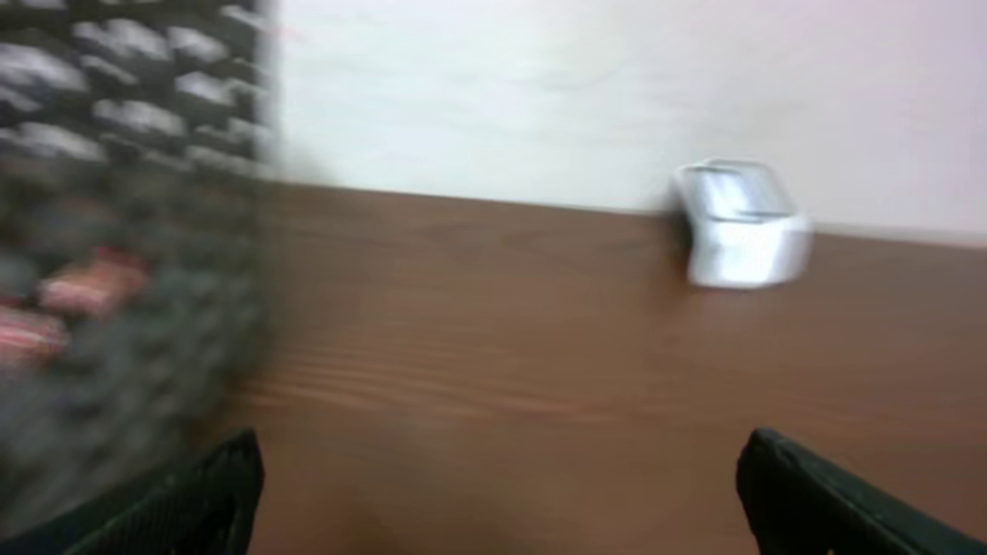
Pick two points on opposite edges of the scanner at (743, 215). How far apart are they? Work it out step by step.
True span ≈ 13.9 cm
Edges: (734, 160), (755, 287)
Span in the image = √((755 − 734)² + (287 − 160)²) = 129 px
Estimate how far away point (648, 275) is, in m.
0.51
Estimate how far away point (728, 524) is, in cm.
27.6
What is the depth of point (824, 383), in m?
0.39
